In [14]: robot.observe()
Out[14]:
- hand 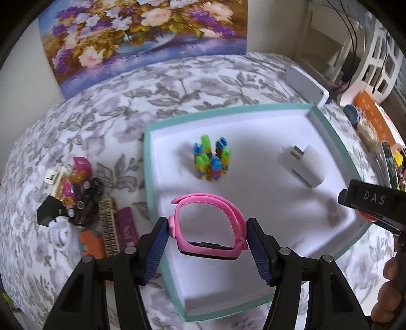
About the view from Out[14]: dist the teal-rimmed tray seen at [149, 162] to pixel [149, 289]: 14.8 centimetres
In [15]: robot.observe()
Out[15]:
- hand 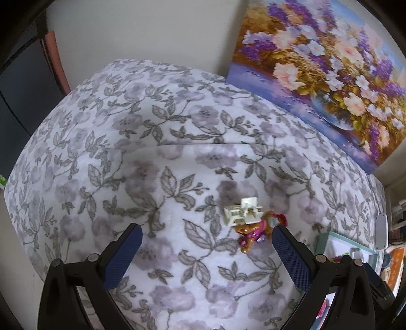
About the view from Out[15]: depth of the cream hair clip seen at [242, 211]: 19.6 centimetres
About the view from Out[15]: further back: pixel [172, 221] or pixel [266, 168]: Pixel [266, 168]
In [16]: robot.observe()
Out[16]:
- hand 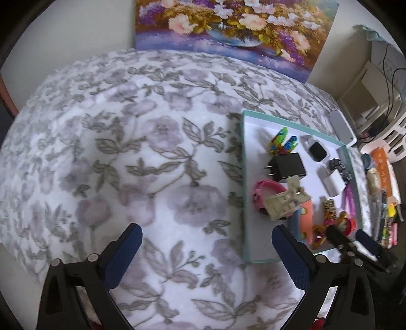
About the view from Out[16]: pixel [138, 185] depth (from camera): 20.1 centimetres
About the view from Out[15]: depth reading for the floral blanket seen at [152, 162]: 25.5 centimetres
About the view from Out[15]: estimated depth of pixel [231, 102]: 34.2 centimetres
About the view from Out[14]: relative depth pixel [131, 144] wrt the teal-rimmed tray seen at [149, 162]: 4.2 centimetres
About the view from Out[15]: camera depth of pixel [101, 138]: 26.6 centimetres
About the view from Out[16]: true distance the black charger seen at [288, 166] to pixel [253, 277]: 16.7 centimetres
